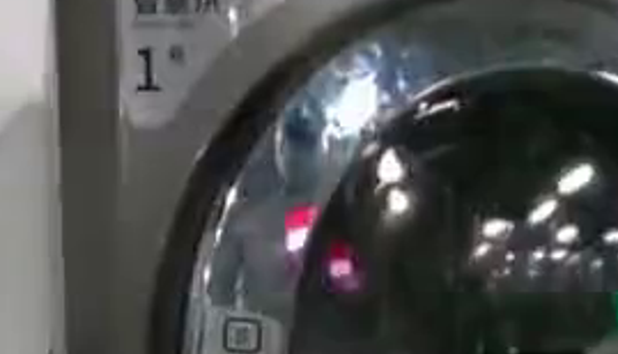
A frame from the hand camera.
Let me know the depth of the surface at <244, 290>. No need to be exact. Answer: The surface at <244, 290> sits about 53 centimetres away.
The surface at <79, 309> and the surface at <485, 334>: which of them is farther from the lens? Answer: The surface at <485, 334>, it's more distant.
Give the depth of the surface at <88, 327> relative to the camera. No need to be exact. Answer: It's about 52 centimetres away.
